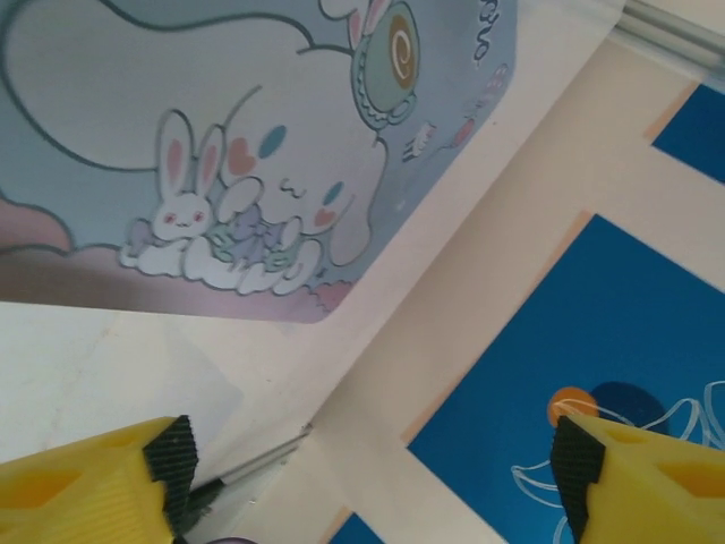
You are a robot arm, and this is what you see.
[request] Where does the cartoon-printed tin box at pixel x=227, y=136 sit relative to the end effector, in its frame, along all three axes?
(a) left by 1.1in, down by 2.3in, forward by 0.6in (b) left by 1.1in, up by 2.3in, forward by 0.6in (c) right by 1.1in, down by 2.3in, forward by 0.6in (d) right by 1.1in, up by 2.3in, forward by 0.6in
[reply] (b) left by 1.1in, up by 2.3in, forward by 0.6in
